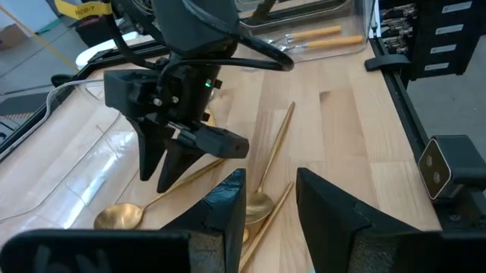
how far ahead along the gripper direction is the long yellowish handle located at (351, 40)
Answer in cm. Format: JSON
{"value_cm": 37.6}
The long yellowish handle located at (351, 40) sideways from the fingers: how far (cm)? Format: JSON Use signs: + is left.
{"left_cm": -18.0}
